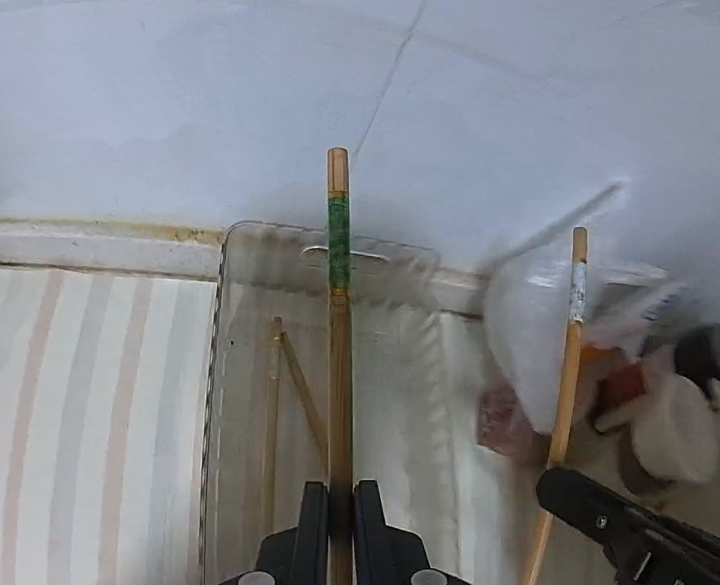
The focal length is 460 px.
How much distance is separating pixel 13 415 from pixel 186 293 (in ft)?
0.543

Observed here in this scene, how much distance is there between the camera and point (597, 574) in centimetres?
31.9

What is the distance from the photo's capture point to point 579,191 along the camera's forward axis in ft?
0.916

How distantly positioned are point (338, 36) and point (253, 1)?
4.4cm

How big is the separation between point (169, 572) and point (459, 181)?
318 millimetres

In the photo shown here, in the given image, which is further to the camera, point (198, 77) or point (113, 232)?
point (113, 232)

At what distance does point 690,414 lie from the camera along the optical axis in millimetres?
233

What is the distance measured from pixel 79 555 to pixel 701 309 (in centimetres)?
57.8

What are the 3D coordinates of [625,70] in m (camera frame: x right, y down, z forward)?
(0.141, -0.127, 0.192)

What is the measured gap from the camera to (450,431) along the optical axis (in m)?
0.344

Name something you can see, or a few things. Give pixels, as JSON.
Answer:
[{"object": "clear plastic tray", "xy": [215, 406]}, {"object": "green band", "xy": [339, 246]}]

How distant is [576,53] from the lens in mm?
190

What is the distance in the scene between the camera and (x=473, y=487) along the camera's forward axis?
1.071 ft

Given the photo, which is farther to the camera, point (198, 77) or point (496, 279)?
point (496, 279)

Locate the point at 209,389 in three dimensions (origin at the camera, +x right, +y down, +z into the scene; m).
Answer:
(-0.107, 0.067, 0.303)

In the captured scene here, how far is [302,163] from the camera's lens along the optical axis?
26.9 cm

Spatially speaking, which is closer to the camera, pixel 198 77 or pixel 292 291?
pixel 198 77

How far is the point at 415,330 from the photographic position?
380 mm
